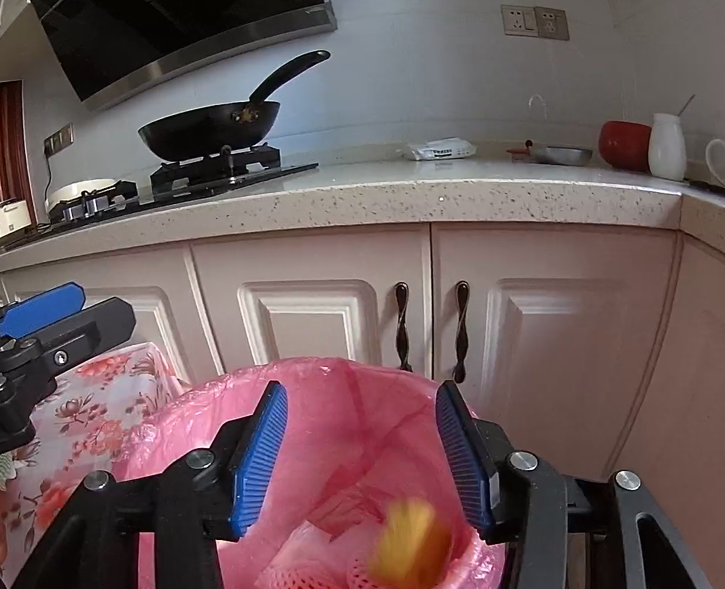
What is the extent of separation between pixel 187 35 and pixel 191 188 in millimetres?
536

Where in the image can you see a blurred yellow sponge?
(408,546)

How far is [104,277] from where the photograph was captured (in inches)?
18.86

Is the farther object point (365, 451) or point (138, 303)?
point (138, 303)

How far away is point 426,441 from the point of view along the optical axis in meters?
0.258

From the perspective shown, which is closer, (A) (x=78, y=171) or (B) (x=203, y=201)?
(B) (x=203, y=201)

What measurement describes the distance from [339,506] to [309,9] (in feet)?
3.135

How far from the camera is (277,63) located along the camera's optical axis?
0.815m

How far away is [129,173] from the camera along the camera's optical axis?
1025 millimetres

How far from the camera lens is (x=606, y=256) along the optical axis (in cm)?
31.8

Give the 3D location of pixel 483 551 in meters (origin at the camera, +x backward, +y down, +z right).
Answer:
(-0.128, 0.116, 0.055)

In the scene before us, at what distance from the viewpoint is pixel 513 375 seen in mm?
405

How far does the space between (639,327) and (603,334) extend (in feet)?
0.168

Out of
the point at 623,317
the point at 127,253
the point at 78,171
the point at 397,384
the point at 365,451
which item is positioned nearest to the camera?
the point at 397,384

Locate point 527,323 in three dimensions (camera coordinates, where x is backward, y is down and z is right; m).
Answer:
(-0.376, 0.032, 0.184)

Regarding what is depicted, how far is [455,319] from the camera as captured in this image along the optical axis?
391mm

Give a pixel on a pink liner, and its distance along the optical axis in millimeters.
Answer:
(335, 396), 299 millimeters

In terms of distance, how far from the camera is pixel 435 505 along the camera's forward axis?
0.258 meters

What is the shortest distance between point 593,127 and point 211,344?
97.0 centimetres
